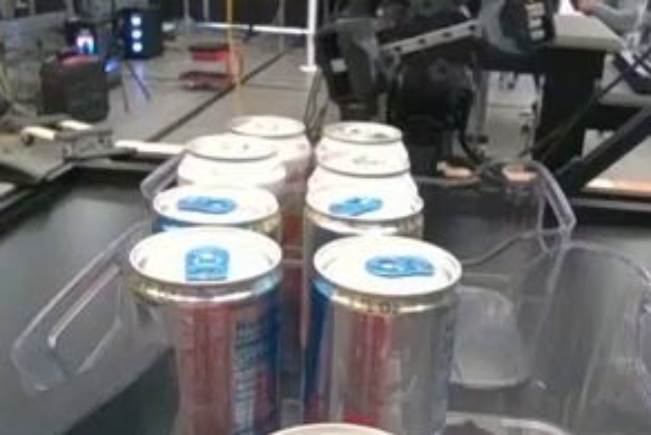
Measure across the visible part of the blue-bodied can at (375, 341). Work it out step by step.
Real span ≈ 4.9 cm
Edges: (309, 336), (454, 347)
Span in pixels = sqrt((454 - 309)^2 + (347 - 336)^2) = 145 px
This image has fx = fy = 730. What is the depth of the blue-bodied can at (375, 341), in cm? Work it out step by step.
Depth = focal length * real span / span in pixels = 730 * 4.9 / 145 = 24.7 cm
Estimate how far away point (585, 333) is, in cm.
38.4
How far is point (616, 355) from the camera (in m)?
0.356
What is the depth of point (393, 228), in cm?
29.8
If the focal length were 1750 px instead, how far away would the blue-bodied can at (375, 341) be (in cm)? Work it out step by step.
Depth = focal length * real span / span in pixels = 1750 * 4.9 / 145 = 59.1 cm
